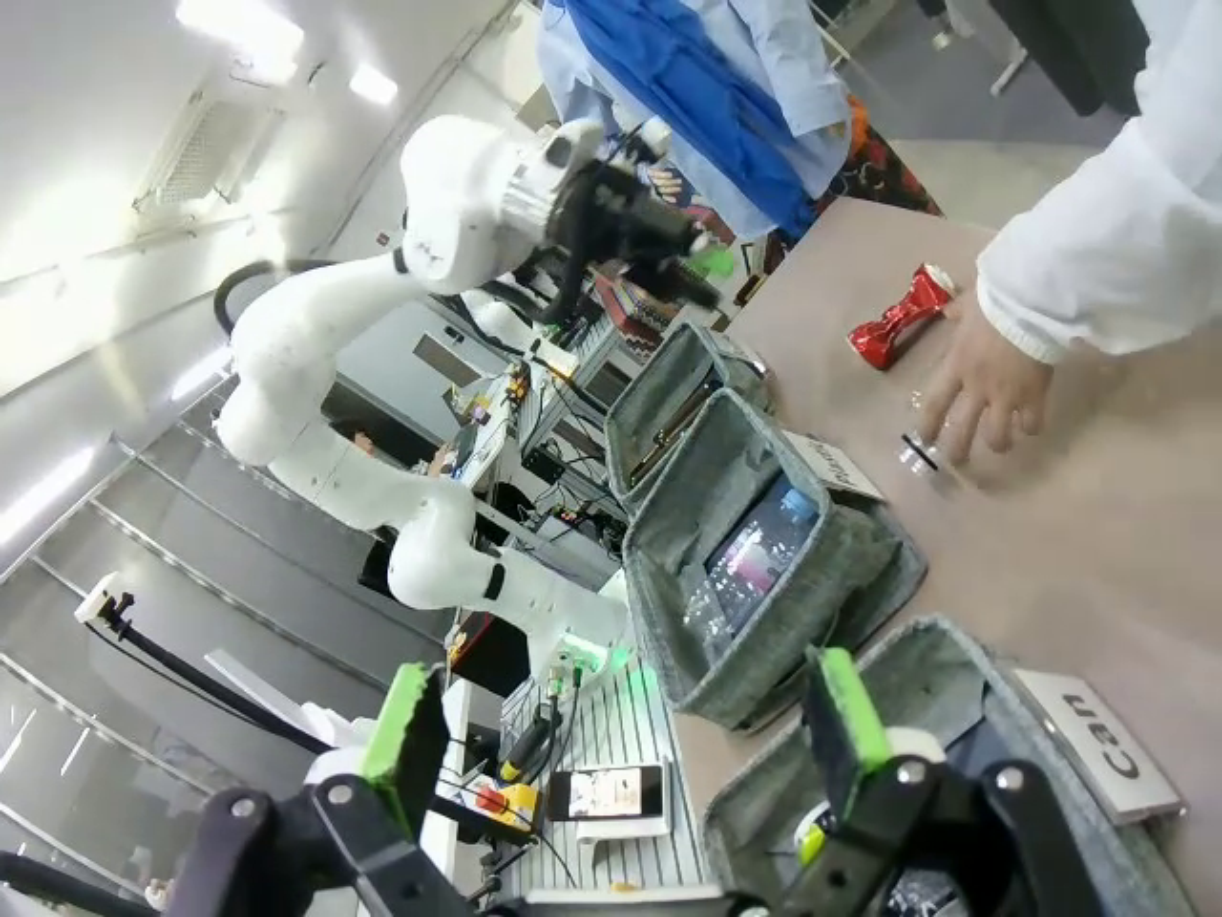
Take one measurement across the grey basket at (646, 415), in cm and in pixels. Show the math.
Real span ≈ 24.9 cm
Edge pixels: (607, 458), (739, 351)
Span in the image = sqrt((739 - 607)^2 + (458 - 351)^2) = 170 px
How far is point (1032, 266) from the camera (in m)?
0.36
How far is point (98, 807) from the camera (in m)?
2.31
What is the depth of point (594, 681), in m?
1.10
